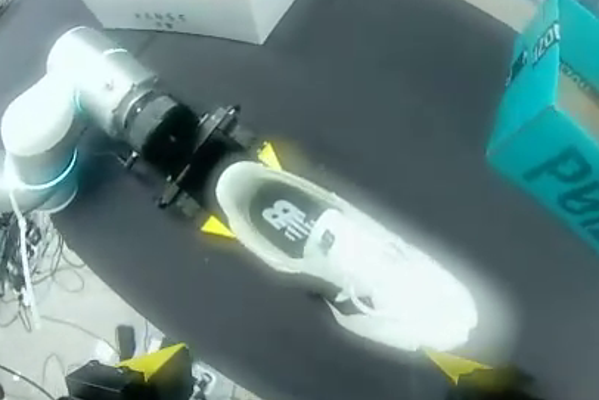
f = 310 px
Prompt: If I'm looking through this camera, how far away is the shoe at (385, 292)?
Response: ~27.0 centimetres

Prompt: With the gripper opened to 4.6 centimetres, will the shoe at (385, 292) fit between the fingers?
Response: No

